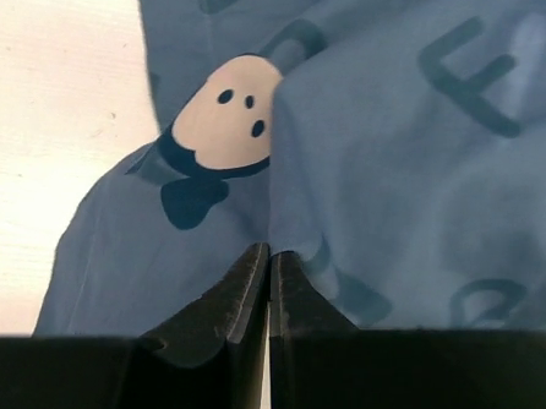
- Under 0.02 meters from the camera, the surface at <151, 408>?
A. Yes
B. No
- B
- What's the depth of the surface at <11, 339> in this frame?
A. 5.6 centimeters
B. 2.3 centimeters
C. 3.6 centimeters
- C
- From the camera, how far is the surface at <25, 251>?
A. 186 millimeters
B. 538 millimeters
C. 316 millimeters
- C
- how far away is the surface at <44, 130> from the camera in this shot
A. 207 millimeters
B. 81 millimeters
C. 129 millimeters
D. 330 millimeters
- D
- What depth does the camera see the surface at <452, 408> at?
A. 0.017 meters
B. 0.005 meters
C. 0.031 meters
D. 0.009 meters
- C
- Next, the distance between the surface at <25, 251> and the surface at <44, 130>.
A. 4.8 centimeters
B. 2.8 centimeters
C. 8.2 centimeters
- C
